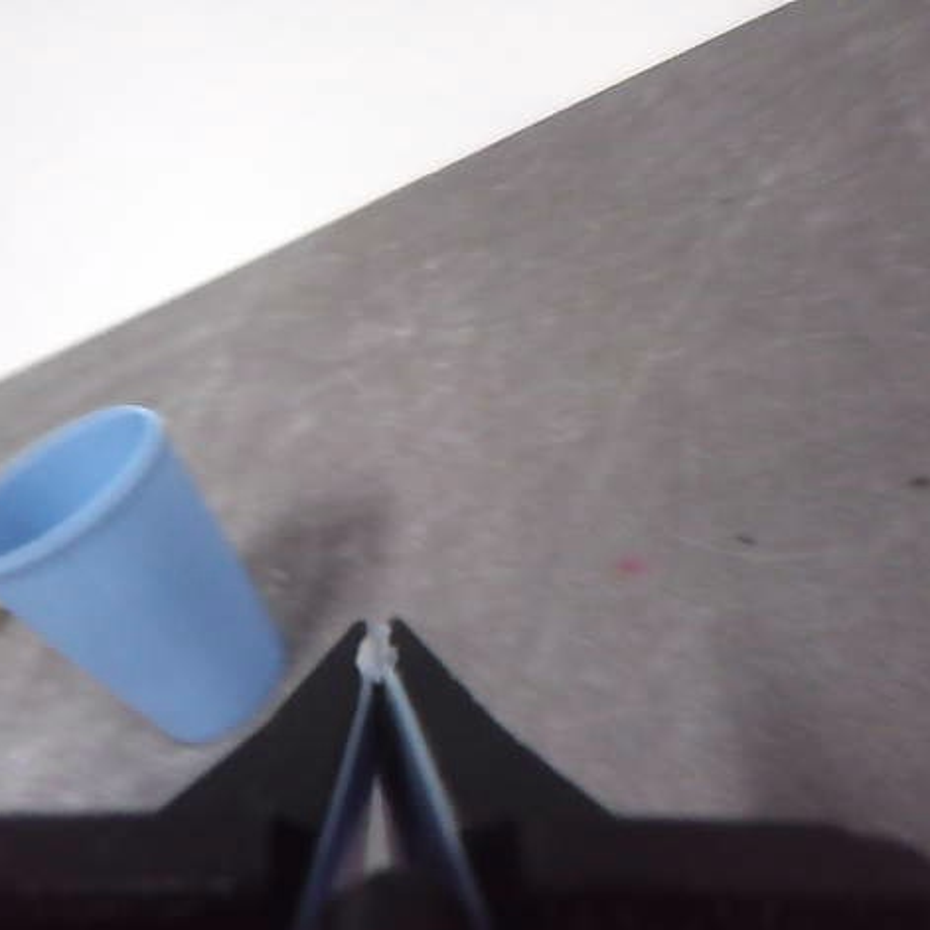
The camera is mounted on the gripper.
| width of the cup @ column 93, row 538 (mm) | 68 |
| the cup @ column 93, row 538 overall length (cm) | 12.4 |
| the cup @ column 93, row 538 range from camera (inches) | 10.6 |
